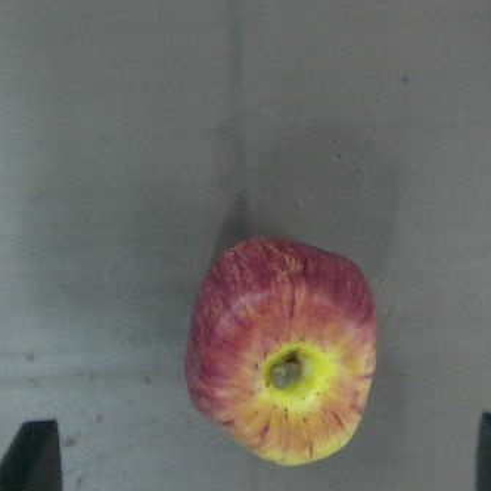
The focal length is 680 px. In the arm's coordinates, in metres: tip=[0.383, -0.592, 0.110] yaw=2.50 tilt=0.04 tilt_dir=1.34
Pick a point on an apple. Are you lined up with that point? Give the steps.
Apple: pixel (285, 326)
Spot straight below the gripper: (253, 366)
Error right in the picture ≈ 0.009 m
Error up in the picture ≈ 0.011 m
Picture right, in the arm's axes = (cos(yaw), sin(yaw)) = (cos(2.50), sin(2.50)) = (-0.801, 0.598)
Picture up, in the arm's axes = (-sin(yaw), cos(yaw)) = (-0.598, -0.801)
Move = error right * picture right + error up * picture up = 0.009 * (-0.801, 0.598) + 0.011 * (-0.598, -0.801) = (-0.014, -0.003) m
New position = tip + move = (0.383, -0.592) + (-0.014, -0.003) = (0.369, -0.595) m
Distance to move = sqrt((-0.014)^2 + (-0.003)^2) = 0.014 m
Lined up (within 0.02 m)? 0.014 < 0.02, so yes
